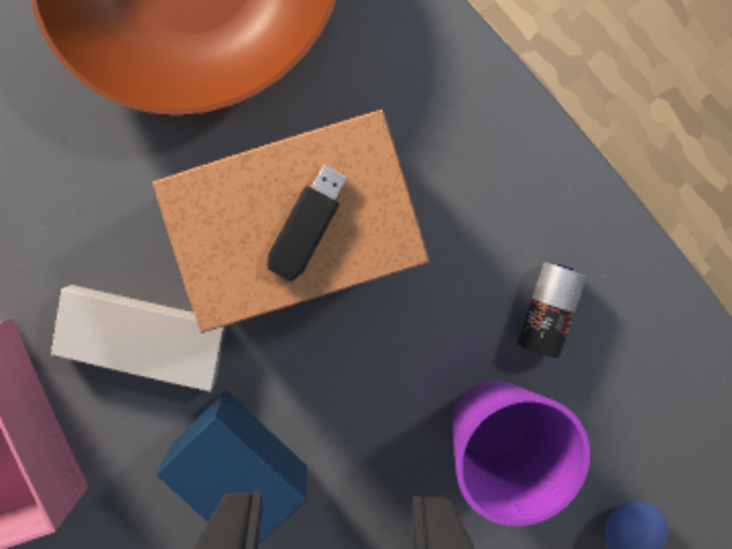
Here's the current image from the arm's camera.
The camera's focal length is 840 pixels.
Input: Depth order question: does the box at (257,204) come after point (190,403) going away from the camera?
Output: no
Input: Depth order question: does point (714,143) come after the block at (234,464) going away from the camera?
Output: yes
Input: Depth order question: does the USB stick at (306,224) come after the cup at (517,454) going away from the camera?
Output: no
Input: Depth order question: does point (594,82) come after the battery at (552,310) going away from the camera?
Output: yes
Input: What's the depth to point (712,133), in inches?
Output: 51.4 inches
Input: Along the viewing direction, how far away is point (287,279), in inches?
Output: 15.1 inches
